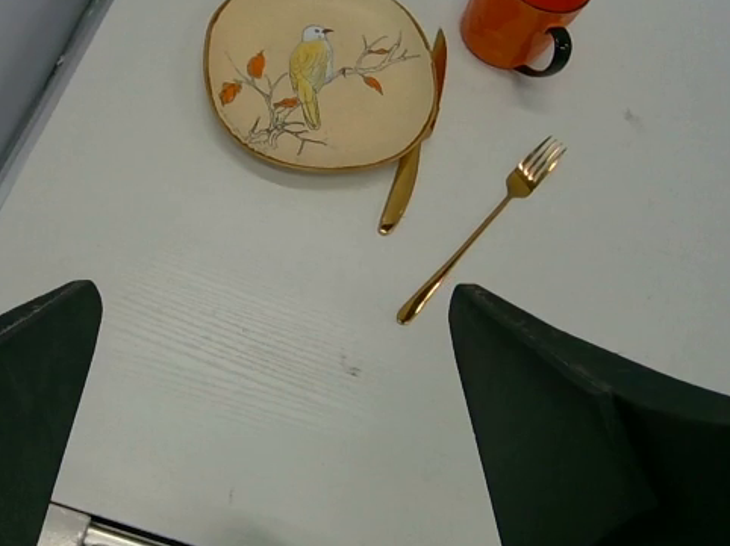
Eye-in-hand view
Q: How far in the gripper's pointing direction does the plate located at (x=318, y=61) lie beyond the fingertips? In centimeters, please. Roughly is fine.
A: 35 cm
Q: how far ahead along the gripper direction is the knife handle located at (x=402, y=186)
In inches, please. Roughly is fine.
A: 10 in
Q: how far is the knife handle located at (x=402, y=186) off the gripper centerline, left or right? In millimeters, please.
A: Right 90 mm
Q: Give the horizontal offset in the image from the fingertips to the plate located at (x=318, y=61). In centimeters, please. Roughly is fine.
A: Right 2 cm
